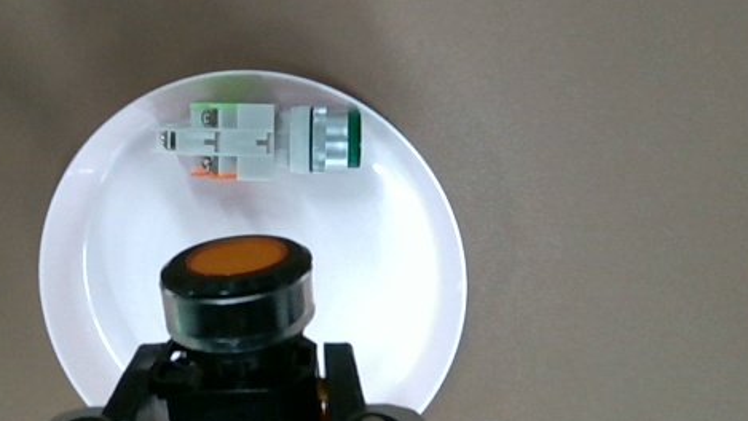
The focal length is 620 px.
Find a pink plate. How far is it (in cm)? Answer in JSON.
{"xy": [409, 294], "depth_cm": 27.2}
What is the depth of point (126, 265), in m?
0.283
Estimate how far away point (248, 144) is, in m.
0.236
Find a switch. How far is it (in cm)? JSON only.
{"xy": [236, 330], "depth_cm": 12.9}
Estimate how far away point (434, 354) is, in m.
0.264
